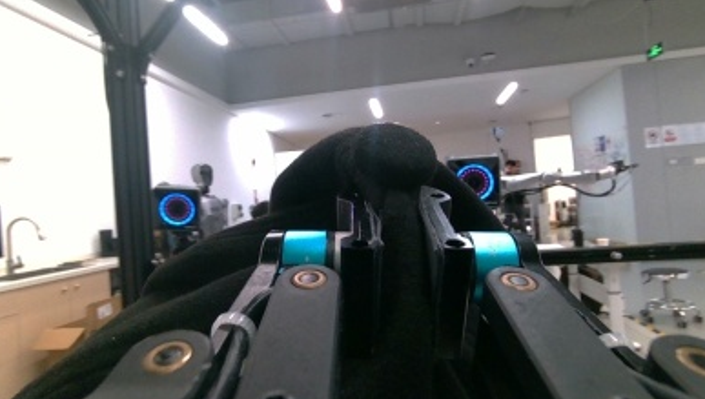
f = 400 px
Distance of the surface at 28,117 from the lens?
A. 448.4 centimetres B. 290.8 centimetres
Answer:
B
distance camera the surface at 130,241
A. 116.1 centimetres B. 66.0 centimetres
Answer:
A
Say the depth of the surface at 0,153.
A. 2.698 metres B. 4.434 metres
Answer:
A
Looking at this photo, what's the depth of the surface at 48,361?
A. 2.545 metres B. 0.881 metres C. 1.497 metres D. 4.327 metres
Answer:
A
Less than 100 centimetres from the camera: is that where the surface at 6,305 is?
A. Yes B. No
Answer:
B
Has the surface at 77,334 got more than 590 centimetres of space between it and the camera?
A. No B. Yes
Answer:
A
